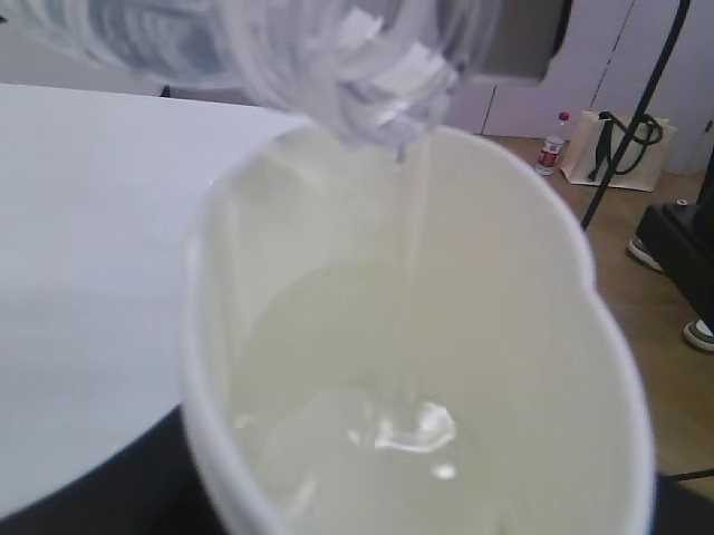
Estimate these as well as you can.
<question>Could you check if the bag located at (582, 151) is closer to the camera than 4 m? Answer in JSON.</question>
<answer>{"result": true}</answer>
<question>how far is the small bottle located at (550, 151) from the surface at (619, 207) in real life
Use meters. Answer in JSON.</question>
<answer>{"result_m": 0.32}</answer>
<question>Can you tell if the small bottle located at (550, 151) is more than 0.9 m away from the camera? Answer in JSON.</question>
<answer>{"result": true}</answer>
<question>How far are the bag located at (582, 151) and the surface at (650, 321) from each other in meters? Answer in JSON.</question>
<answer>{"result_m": 0.76}</answer>
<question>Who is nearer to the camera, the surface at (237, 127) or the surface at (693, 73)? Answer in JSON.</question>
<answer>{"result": "surface at (237, 127)"}</answer>
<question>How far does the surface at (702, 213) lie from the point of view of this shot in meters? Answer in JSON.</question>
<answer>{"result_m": 0.34}</answer>
